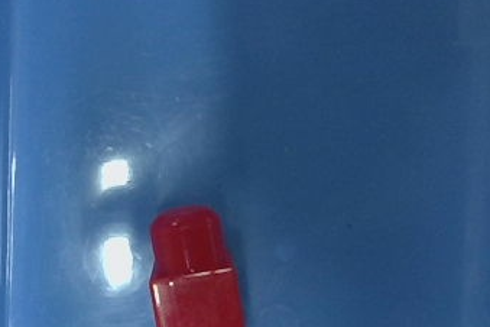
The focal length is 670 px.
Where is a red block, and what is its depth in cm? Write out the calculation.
Pixel: (194, 281)
Endpoints: (152, 298), (237, 284)
Apparent size = sqrt((237 - 152)^2 + (298 - 284)^2) = 86 px
Physical size: about 3.0 cm
Distance = focal length * physical size / apparent size = 670 * 3.0 / 86 = 23.4 cm
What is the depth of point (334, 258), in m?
0.260
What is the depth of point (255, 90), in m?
0.249
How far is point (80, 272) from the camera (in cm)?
26.1
